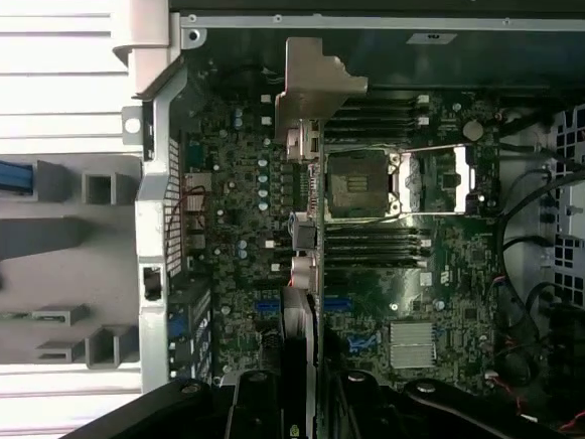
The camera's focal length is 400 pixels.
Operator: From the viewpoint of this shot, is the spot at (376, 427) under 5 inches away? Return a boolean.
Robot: true
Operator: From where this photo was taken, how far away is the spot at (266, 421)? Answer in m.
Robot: roughly 0.083 meters
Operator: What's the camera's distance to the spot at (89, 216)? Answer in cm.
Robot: roughly 38.8 centimeters
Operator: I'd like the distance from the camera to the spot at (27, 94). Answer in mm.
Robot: roughly 388 millimeters
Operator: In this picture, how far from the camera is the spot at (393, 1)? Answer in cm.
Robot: roughly 23.5 centimeters
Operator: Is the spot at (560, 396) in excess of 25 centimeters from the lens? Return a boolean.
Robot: true
